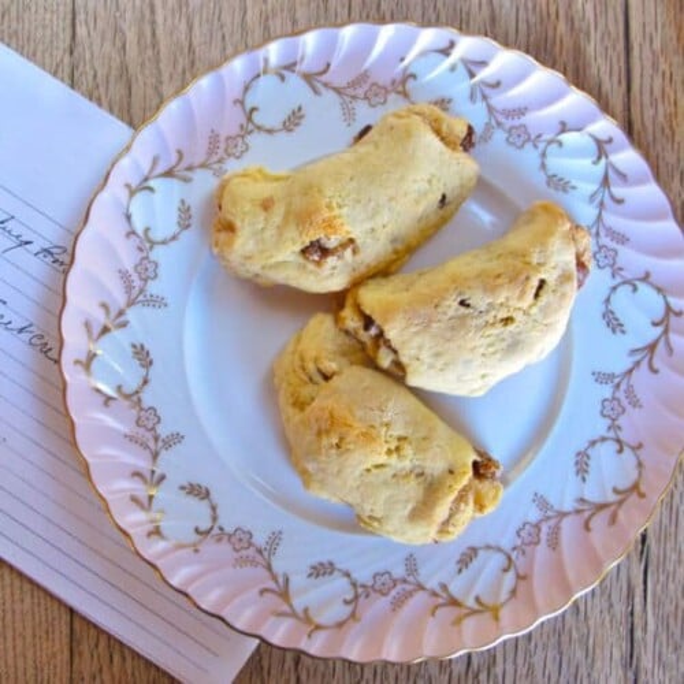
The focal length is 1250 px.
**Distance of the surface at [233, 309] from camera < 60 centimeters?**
Yes.

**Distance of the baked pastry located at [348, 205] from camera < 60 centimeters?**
Yes.

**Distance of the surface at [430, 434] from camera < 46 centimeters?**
Yes.

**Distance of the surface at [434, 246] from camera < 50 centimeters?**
Yes.

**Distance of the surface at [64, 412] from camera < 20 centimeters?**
No.

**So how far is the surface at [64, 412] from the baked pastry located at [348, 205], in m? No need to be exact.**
approx 0.10 meters

